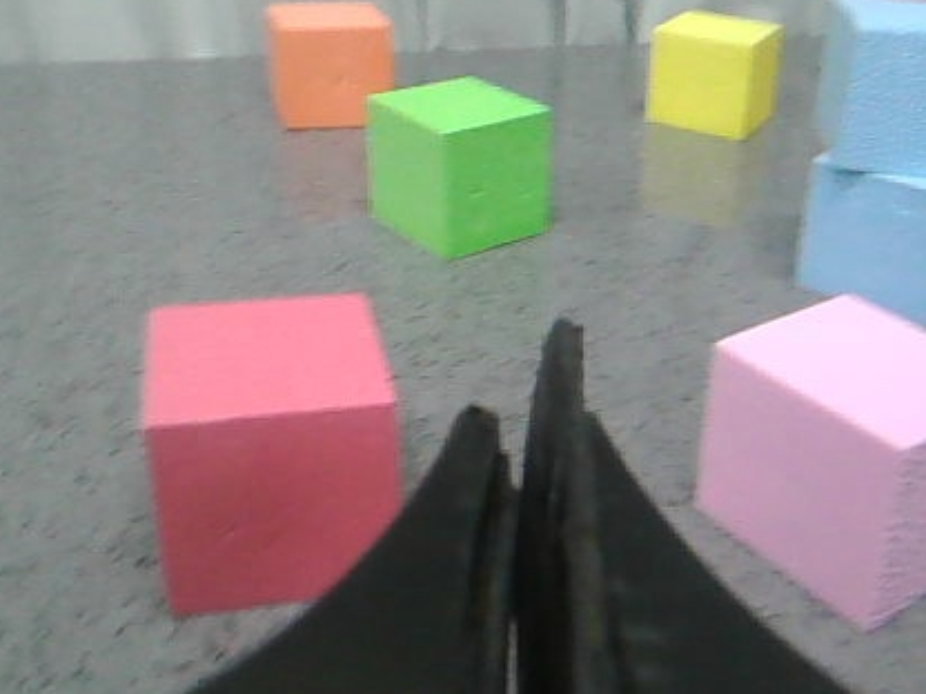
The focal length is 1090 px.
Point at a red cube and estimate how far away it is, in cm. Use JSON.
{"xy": [266, 399], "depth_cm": 27.0}
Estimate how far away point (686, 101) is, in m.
0.663
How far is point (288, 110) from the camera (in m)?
0.625
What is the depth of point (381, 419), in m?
0.273
